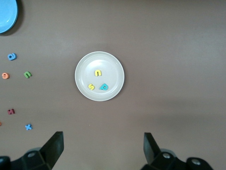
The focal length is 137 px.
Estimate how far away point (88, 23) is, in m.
0.542
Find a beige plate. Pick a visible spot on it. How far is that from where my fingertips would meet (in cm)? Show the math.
Where the fingertips would meet: pixel (104, 135), depth ~ 16.4 cm
Beige plate: pixel (109, 67), depth ~ 55.7 cm
Forward = object depth - fingertip depth = 55.7 - 16.4 = 39.3 cm
Right of the fingertips ~ -0.7 cm
Down from the fingertips ~ -13.3 cm
Straight-line distance = sqrt(forward**2 + right**2 + down**2) = sqrt(39.3**2 + (-0.7)**2 + (-13.3)**2) = 41.5 cm
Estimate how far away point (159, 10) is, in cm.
52.3
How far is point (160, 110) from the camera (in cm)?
57.7
